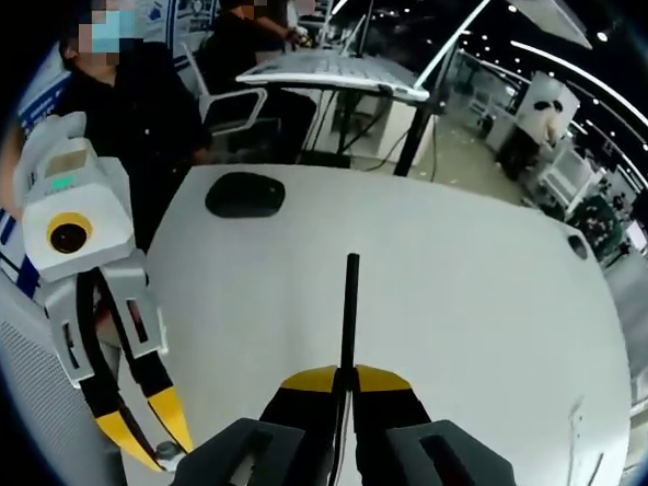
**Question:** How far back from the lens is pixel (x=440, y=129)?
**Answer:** Roughly 108.6 inches.

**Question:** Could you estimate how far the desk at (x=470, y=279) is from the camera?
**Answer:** About 9.8 inches.

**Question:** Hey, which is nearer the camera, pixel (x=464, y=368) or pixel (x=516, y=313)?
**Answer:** Closer: pixel (x=464, y=368)

